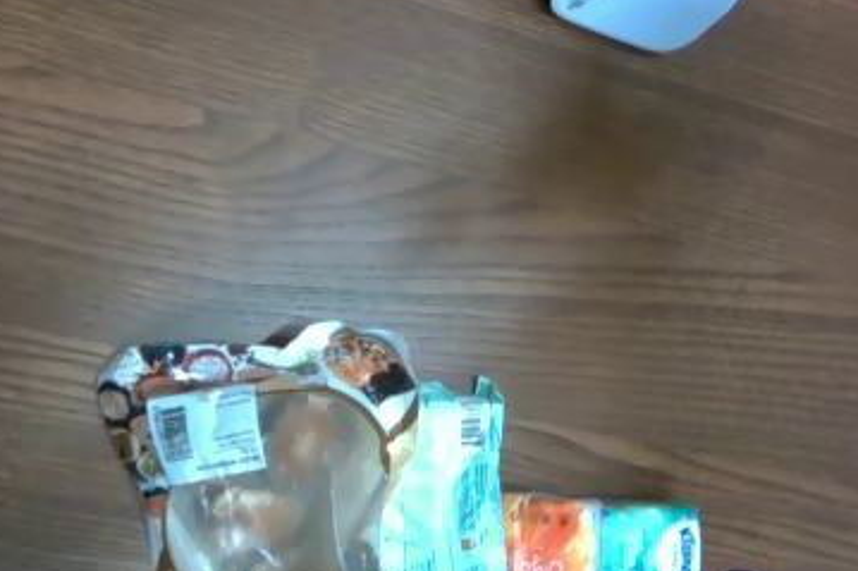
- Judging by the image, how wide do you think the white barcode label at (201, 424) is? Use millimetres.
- 48 mm.
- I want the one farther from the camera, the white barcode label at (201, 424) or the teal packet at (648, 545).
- The teal packet.
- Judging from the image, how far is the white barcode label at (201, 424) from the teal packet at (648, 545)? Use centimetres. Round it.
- 24 cm.
